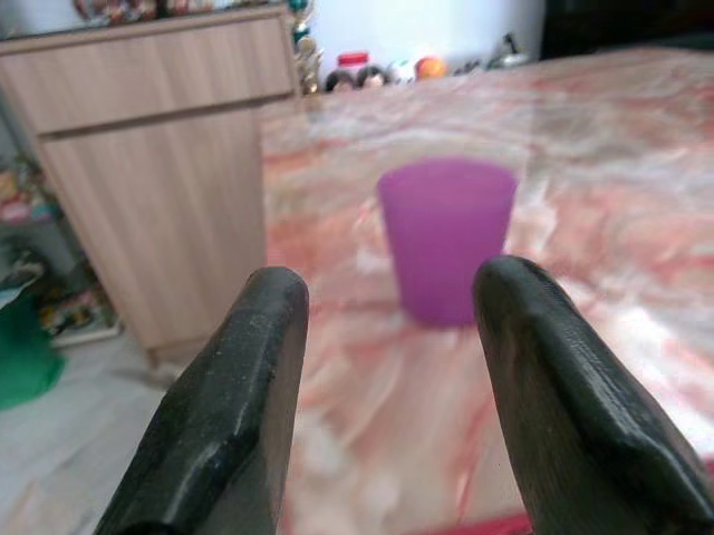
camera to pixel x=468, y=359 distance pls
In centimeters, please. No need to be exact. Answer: approximately 24 centimeters
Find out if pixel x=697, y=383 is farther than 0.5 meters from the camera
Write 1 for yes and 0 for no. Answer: 0
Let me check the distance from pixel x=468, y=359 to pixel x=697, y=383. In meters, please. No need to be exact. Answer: approximately 0.11 meters
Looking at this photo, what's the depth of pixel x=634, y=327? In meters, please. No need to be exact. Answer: approximately 0.25 meters
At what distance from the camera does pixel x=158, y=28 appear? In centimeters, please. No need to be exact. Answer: approximately 88 centimeters
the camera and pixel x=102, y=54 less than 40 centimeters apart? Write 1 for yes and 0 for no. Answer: 0
